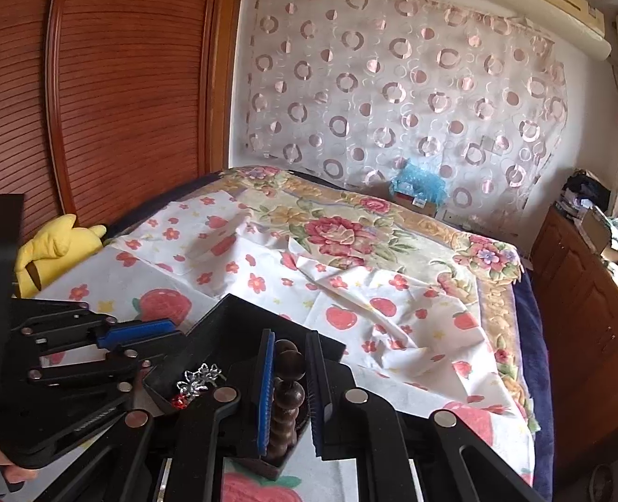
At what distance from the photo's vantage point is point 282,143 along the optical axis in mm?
2088

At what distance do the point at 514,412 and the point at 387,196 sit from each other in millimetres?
1788

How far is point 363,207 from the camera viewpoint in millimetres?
1275

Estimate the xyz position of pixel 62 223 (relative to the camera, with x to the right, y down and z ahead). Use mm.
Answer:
(-573, -76, 489)

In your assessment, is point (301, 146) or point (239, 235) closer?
point (239, 235)

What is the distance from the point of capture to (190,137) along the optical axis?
44.82 inches

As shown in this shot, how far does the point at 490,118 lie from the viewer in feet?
4.720

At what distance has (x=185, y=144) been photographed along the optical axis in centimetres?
112.7

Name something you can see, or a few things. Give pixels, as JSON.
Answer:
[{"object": "wooden wardrobe", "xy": [35, 117]}, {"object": "dark wooden bead bracelet", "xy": [289, 398]}]

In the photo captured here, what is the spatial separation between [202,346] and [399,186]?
1841 mm

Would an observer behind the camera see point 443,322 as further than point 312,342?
Yes

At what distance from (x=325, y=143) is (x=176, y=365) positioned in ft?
6.492

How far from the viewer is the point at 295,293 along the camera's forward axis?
2.479 ft

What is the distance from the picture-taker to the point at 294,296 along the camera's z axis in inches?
29.26

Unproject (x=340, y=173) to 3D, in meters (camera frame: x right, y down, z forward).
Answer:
(0.232, -0.568, 2.052)

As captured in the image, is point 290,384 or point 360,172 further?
point 360,172

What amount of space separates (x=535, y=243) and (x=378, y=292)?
65.86 inches

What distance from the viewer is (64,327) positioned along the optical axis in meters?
0.126
